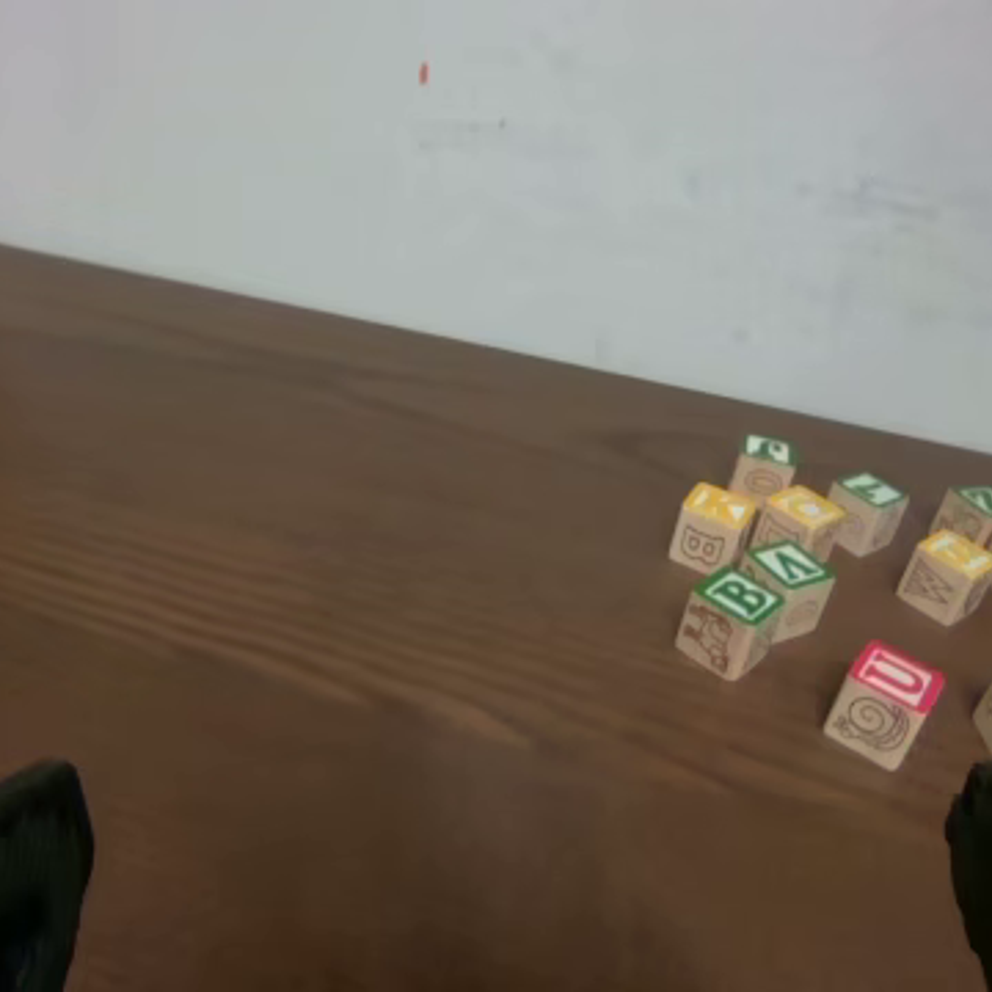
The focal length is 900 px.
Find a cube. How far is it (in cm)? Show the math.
Location: (943, 582)
Edges: (924, 613), (968, 540)
Size in pixels = √((968 - 924)² + (613 - 540)²) = 85 px
True size ≈ 4.0 cm
Depth = focal length × true size / size in pixels = 900 × 4.0 / 85 = 42.4 cm
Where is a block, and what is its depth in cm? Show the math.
Location: (888, 690)
Edges: (858, 751), (907, 658)
Size in pixels = √((907 - 858)² + (751 - 658)²) = 105 px
True size ≈ 4.0 cm
Depth = focal length × true size / size in pixels = 900 × 4.0 / 105 = 34.3 cm
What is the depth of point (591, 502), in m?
0.47
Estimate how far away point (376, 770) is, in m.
0.30
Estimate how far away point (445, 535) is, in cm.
42.4
